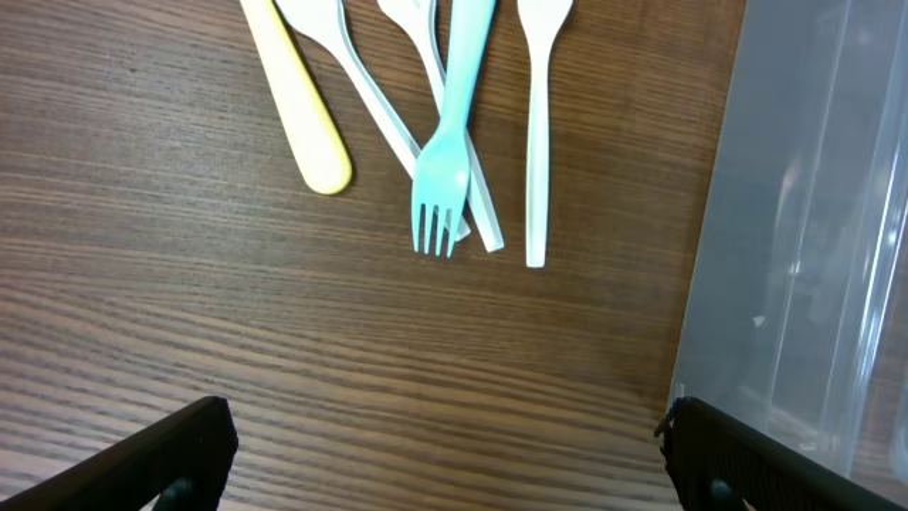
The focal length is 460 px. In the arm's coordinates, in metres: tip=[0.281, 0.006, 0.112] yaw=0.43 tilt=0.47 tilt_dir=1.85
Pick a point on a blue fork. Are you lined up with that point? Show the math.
Blue fork: at (443, 162)
Going straight down, the gripper lands at: (431, 329)
Error right in the picture ≈ 0.004 m
Error up in the picture ≈ 0.076 m
Picture right, in the arm's axes = (cos(yaw), sin(yaw)) = (cos(0.43), sin(0.43)) = (0.909, 0.417)
Picture up, in the arm's axes = (-sin(yaw), cos(yaw)) = (-0.417, 0.909)
Move = error right * picture right + error up * picture up = 0.004 * (0.909, 0.417) + 0.076 * (-0.417, 0.909) = (-0.028, 0.071) m
Goal = tip + move = (0.281, 0.006) + (-0.028, 0.071) = (0.253, 0.077) m
Length of the move = sqrt((-0.028)^2 + 0.071^2) = 0.076 m
Lined up (within 0.02 m)? 0.076 >= 0.02, so no
